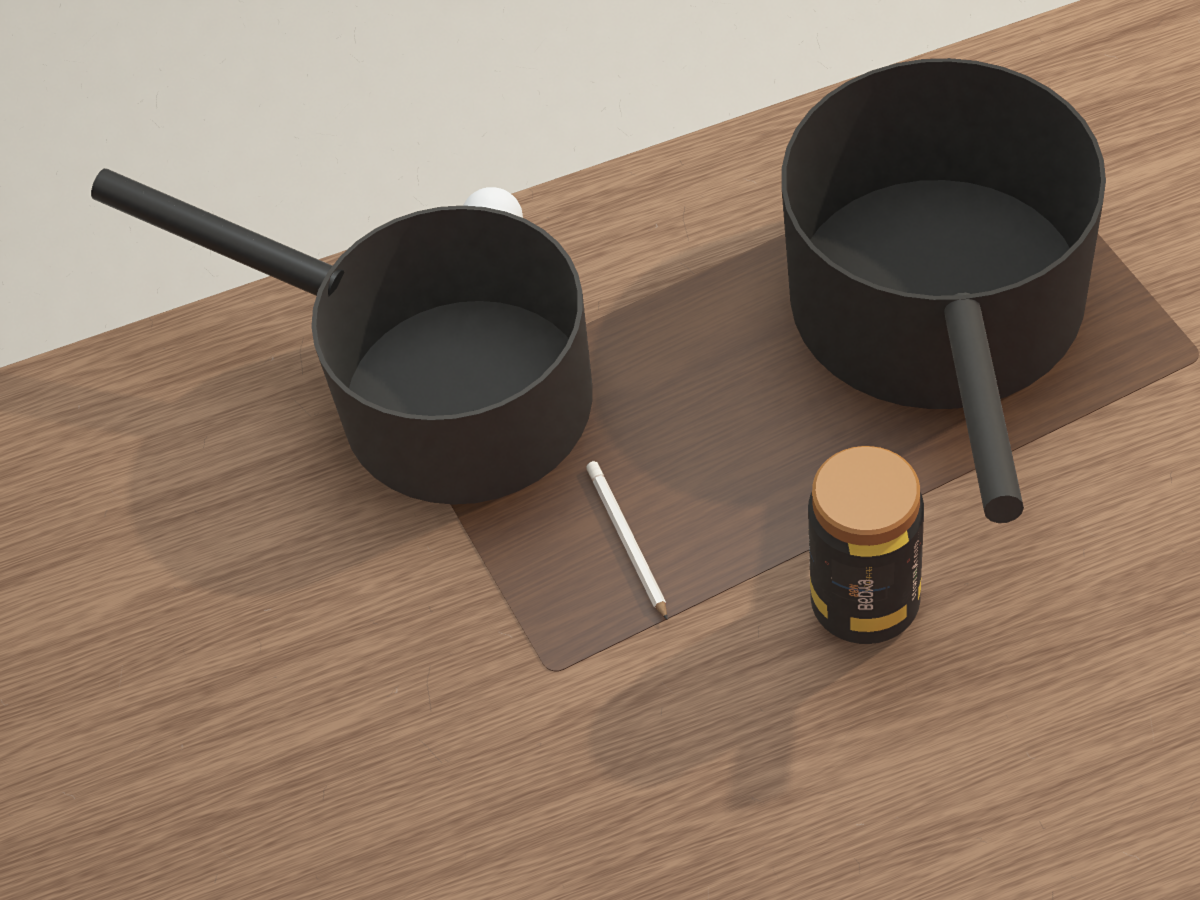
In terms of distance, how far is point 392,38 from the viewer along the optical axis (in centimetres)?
277.0

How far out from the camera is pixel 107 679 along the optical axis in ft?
4.722

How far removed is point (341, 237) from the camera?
2598 mm

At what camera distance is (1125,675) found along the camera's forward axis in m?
1.379

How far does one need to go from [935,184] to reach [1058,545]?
297 millimetres

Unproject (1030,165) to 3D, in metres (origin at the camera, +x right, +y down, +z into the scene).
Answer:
(0.285, -0.188, 1.555)

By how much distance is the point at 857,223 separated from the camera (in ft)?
5.213

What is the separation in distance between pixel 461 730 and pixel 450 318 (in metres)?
0.310

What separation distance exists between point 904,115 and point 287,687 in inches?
21.66

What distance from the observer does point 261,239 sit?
149.5 centimetres

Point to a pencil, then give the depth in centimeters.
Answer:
[627,538], 145.5 centimeters

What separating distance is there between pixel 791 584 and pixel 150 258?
53.31 inches

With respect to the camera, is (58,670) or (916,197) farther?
(916,197)

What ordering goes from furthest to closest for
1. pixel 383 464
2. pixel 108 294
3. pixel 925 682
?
1. pixel 108 294
2. pixel 383 464
3. pixel 925 682

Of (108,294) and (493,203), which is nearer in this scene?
(493,203)

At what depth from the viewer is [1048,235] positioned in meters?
1.568

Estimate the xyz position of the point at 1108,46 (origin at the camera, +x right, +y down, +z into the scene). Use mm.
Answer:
(361, -287, 1669)

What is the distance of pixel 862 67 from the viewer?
2.676 m
